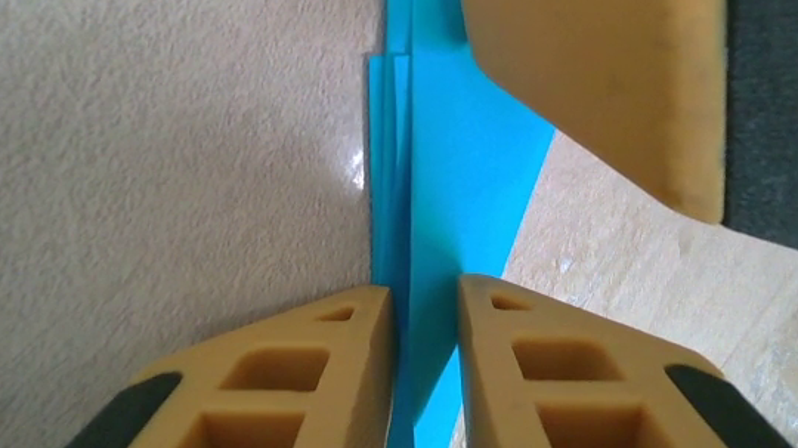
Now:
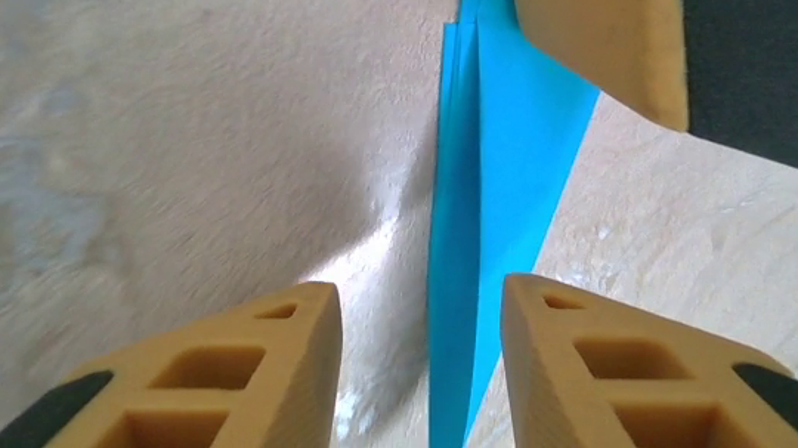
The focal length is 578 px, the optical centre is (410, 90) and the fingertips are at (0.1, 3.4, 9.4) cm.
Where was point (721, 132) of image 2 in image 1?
[768, 226]
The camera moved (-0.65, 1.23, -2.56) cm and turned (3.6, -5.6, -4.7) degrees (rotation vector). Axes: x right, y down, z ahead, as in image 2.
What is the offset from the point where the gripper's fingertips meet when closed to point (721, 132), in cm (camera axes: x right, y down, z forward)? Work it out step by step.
Match in image 1: (768, 226)
Lens distortion: small
With the camera's turn undone = (768, 226) rotated by (-3.6, 5.6, 4.7) degrees = (844, 310)
Disparity in y = 310 − 132 = 178 px
Pixels from centre = 310 − 90 = 220 px
Depth = (focal length × move down − pixels from centre × move ahead) / disparity = (578 × 1.23 − 220 × (-2.56)) / 178 = (710.94 − (-563.2)) / 178 = 1274.14 / 178 = 7.2 cm
Right of the camera = (x − centre x) × depth / focal length = (721 − 410) × 7.2 / 578 = 3.9 cm
Down from the camera = (y − centre y) × depth / focal length = (132 − 90) × 7.2 / 578 = 0.5 cm
Offset = (right, down, depth) − fingertips = (3.9, 0.5, 7.2) − (0.1, 3.4, 9.4) = (3.8, -2.9, -2.2) cm
Would closing now pinch that exact spot? no
